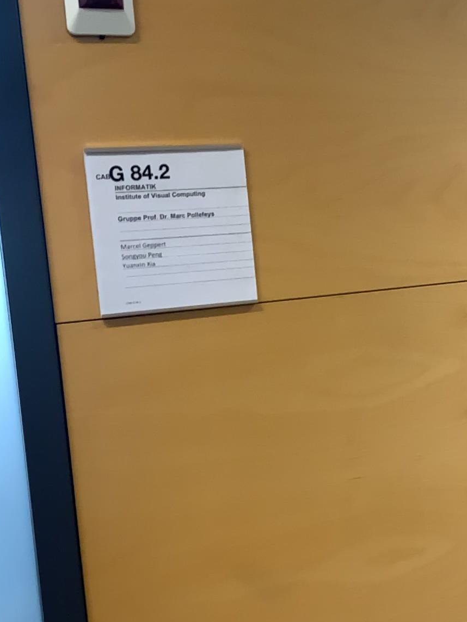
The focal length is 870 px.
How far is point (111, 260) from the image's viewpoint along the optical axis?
1.11 metres

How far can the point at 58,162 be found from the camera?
110 cm

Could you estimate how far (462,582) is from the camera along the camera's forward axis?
1259 millimetres

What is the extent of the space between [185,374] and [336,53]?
495mm

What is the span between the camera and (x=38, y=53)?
1092 mm

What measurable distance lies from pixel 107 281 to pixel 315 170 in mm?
327

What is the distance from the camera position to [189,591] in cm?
114

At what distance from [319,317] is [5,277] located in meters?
0.42

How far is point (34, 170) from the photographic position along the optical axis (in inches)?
42.8

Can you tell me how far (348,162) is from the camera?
3.98 ft

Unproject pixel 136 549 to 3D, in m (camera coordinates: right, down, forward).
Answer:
(-0.12, 0.31, 1.12)

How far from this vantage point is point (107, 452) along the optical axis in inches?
43.8

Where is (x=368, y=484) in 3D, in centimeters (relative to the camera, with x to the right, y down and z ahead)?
(19, 25, 122)

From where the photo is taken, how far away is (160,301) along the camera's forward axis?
1.13 m

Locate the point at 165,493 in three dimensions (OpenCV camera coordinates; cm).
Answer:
(-9, 24, 114)
